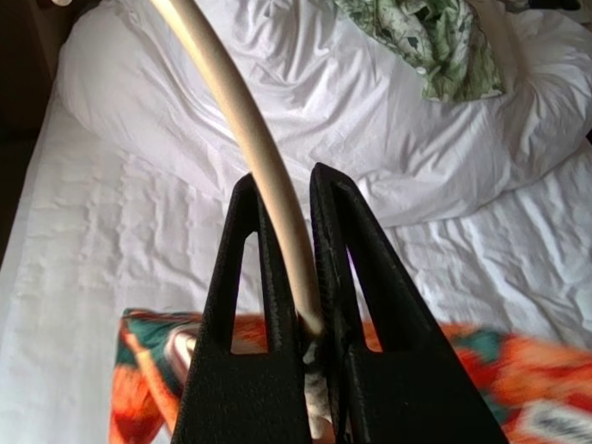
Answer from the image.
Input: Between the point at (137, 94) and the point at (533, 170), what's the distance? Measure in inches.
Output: 30.6 inches
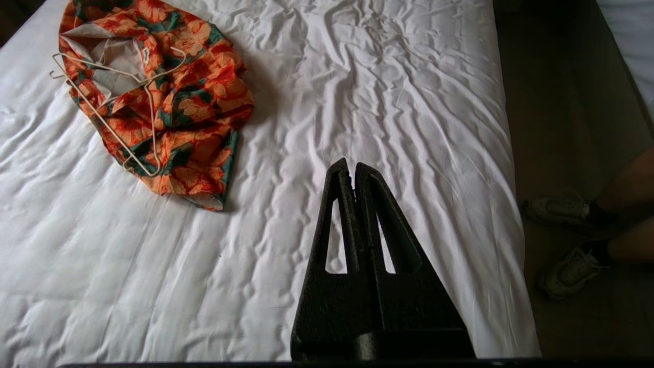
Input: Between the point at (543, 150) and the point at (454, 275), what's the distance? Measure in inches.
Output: 57.8 inches
